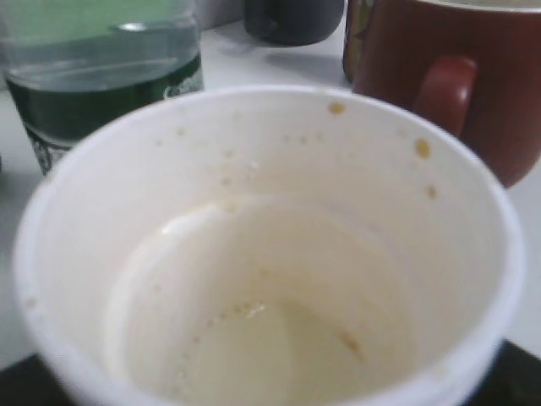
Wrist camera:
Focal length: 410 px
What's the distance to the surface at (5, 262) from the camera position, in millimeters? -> 161
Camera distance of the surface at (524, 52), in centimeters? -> 14.6
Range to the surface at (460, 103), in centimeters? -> 13.5
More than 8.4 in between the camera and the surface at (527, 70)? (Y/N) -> N
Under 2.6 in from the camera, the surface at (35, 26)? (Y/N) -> N
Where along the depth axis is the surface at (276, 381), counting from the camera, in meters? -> 0.113
